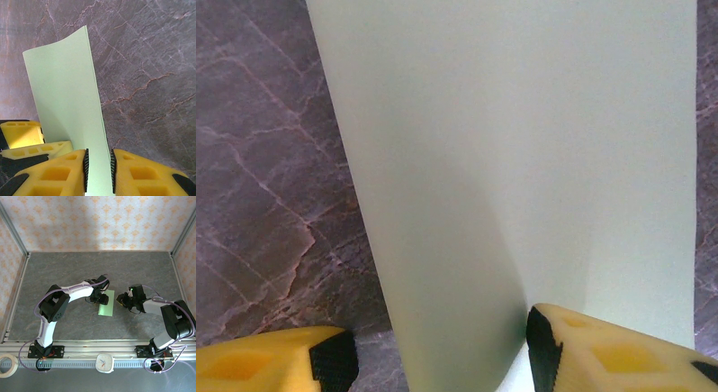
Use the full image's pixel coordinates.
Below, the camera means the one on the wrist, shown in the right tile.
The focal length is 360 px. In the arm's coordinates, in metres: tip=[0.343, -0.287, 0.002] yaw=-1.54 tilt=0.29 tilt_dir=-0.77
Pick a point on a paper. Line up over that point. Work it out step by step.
Paper: pixel (520, 137)
Spot straight below the gripper: (430, 322)
Gap right in the picture ≈ 0.021 m
Gap up in the picture ≈ 0.048 m
Picture right, in the arm's axes = (cos(yaw), sin(yaw)) = (cos(-1.54), sin(-1.54)) = (0.031, -1.000)
Picture up, in the arm's axes = (-sin(yaw), cos(yaw)) = (1.000, 0.031)
Move = gap right · picture right + gap up · picture up = 0.021 · (0.031, -1.000) + 0.048 · (1.000, 0.031) = (0.049, -0.020) m
Goal = tip + move = (0.343, -0.287) + (0.049, -0.020) = (0.392, -0.307) m
Length of the move = √(0.049² + (-0.020)²) = 0.053 m
Lined up already (within 0.02 m)? 0.053 ≥ 0.02, so no
